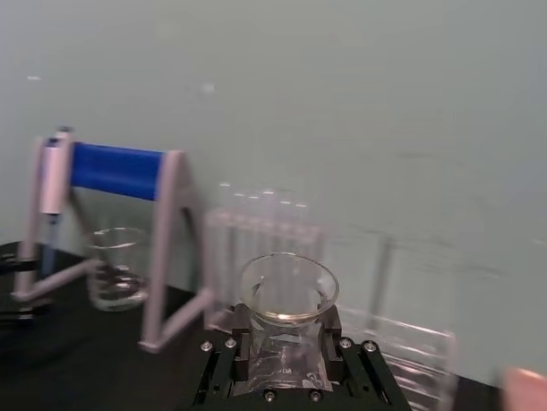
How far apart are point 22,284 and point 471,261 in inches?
26.83

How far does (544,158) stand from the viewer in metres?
0.369

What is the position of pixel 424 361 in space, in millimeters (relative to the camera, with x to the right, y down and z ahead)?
(198, 204, 460)

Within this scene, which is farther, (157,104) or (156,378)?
(157,104)

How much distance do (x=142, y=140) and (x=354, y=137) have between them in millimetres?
363

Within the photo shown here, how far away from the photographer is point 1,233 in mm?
893

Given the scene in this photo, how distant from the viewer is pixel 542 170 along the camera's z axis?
0.373m

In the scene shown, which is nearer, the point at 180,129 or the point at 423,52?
the point at 423,52

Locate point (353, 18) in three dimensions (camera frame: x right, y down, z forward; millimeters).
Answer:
(94, -222, 415)

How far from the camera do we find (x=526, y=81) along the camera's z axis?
360mm

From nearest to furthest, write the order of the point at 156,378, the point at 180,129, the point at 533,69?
the point at 533,69 → the point at 156,378 → the point at 180,129

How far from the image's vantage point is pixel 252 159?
0.522 metres

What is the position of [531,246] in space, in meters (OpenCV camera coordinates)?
(0.288, 0.046, 0.394)

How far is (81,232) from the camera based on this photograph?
0.741 metres

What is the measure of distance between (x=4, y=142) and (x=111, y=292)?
19.64 inches

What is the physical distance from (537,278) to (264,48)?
0.433m

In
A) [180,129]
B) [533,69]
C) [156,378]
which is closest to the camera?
[533,69]

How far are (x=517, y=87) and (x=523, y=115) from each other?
30mm

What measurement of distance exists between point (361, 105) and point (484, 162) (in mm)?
154

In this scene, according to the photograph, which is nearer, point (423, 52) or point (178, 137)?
point (423, 52)

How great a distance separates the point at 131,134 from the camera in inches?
24.11

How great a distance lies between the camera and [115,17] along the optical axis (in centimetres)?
56.2

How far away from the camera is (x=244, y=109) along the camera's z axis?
505 mm
